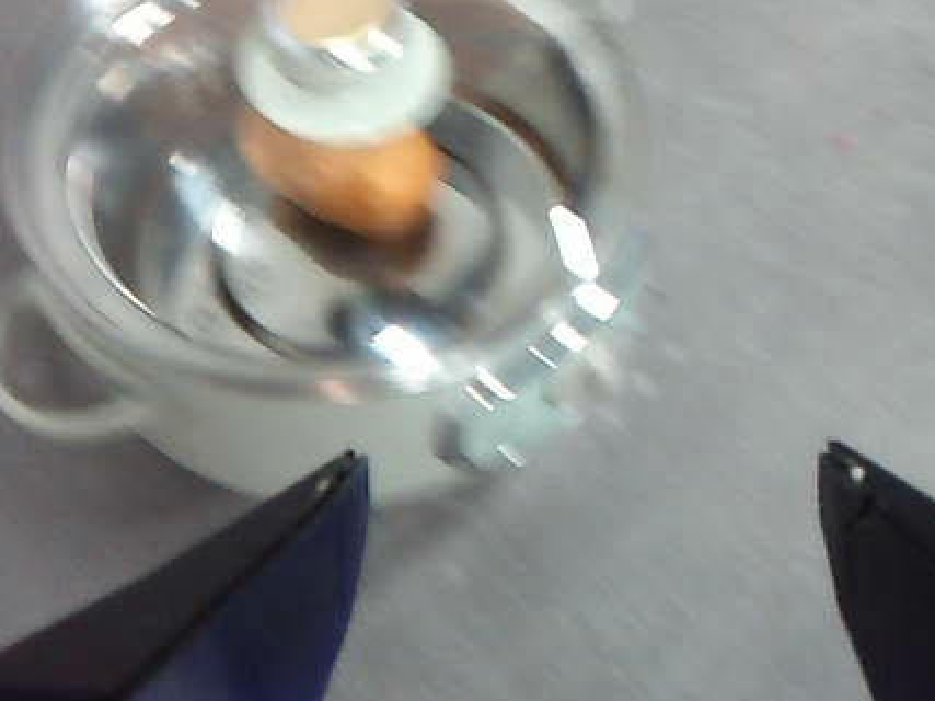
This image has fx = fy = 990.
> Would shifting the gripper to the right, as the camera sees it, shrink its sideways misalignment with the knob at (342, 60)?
no
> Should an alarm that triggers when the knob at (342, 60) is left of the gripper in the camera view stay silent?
no
